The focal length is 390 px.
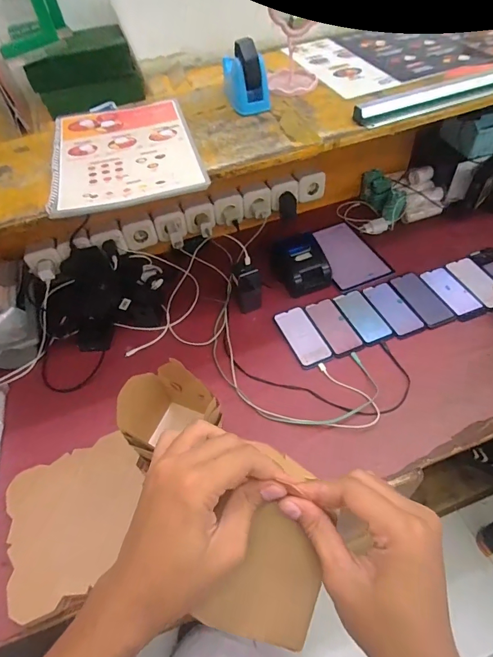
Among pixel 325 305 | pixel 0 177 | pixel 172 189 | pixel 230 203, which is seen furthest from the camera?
pixel 230 203

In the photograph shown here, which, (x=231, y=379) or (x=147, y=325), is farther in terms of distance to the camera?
(x=147, y=325)

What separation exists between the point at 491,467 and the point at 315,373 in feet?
2.710

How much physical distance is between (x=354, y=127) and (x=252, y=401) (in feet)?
1.794

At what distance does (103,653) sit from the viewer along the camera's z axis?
22.5 cm

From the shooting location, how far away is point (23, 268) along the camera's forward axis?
0.967 metres

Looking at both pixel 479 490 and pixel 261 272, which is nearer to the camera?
pixel 261 272

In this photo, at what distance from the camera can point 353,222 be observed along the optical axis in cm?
116.1

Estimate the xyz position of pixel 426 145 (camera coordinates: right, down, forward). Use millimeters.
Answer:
(545, -553, 1164)

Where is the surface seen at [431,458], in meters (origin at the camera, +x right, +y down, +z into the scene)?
(0.342, 0.241, 0.713)

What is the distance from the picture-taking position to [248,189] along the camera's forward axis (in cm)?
108.5

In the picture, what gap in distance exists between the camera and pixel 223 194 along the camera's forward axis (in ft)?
3.468

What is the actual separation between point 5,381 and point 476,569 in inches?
61.11

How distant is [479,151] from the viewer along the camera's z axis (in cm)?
103.2

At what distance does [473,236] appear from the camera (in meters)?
1.103

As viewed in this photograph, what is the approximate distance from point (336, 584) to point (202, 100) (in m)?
0.801

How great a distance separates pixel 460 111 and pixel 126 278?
2.658 feet

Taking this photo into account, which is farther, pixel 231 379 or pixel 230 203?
pixel 230 203

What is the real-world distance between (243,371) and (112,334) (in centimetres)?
36.4

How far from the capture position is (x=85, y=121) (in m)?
0.722

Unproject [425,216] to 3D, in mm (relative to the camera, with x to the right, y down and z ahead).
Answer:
(545, -340, 1171)

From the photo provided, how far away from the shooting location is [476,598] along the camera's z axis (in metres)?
1.288

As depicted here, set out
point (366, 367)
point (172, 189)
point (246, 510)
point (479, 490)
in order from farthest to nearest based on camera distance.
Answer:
point (479, 490) → point (366, 367) → point (172, 189) → point (246, 510)
